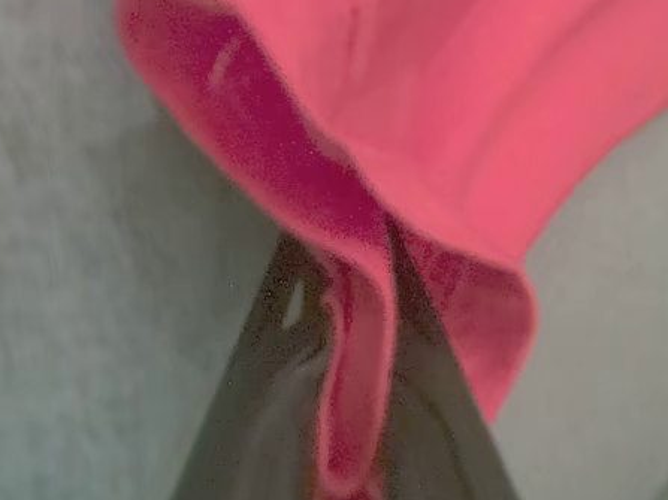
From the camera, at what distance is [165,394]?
116 millimetres

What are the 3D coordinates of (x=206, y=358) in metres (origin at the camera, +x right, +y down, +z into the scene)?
(-0.021, 0.018, 0.121)

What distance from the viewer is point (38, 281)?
99mm

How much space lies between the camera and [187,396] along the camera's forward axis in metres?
0.119

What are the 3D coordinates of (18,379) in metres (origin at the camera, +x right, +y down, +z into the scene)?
(-0.041, 0.017, 0.098)

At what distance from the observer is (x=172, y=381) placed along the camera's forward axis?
0.382 feet

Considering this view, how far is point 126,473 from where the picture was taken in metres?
0.112

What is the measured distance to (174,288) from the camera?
0.380ft

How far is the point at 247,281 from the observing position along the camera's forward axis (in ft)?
0.415

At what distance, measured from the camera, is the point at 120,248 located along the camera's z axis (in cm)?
10.8

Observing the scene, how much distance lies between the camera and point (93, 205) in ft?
0.344
